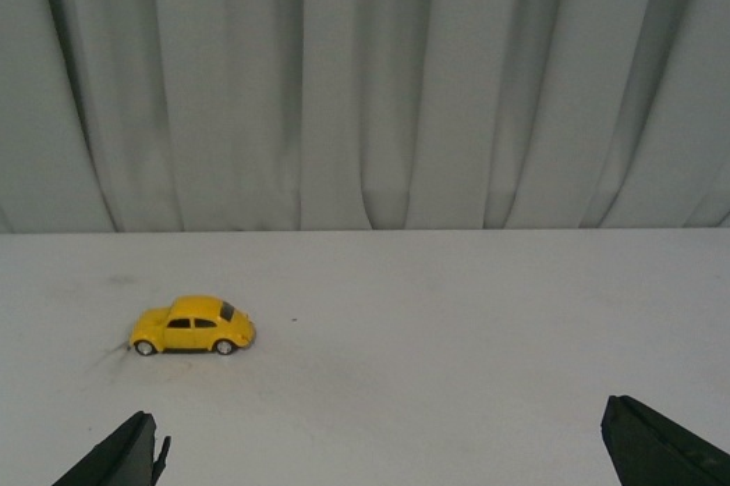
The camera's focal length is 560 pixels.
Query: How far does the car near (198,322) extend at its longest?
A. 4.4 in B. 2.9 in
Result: A
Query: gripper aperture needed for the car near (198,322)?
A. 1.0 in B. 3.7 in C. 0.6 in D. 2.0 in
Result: D
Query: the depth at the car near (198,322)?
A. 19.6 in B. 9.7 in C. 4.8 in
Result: A
